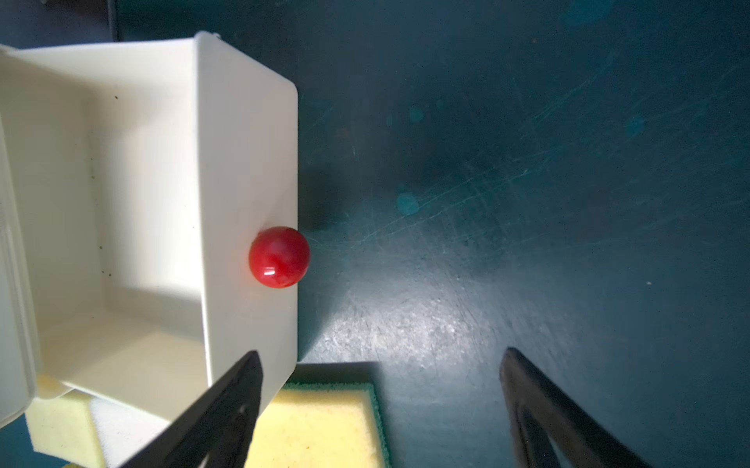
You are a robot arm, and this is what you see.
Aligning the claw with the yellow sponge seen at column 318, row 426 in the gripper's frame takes 0.037 m left and 0.096 m down.
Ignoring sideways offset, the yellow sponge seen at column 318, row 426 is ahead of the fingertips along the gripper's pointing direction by 0.033 m.
